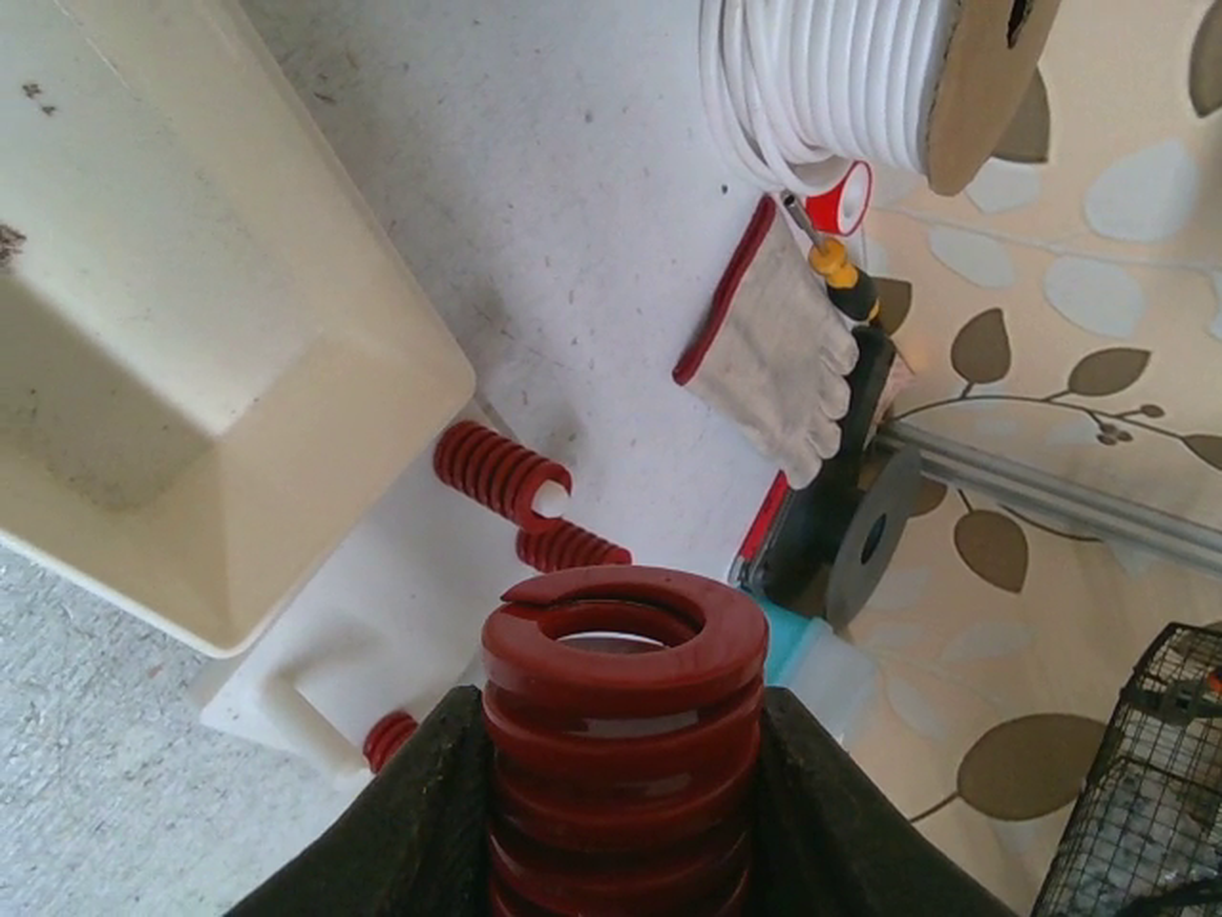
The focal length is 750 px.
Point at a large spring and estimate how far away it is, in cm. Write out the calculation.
Position in the image: (499, 472)
Edge pixels: (486, 504), (518, 443)
Size in the image = sqrt((518 - 486)**2 + (504 - 443)**2) = 69 px
Actual size ~ 2.7 cm
Depth = focal length * actual size / size in the image = 750 * 2.7 / 69 = 29.3 cm
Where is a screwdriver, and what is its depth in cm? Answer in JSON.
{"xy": [850, 287], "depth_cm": 57.6}
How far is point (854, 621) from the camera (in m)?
0.812
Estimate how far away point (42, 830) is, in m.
0.254
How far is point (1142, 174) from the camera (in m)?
0.483
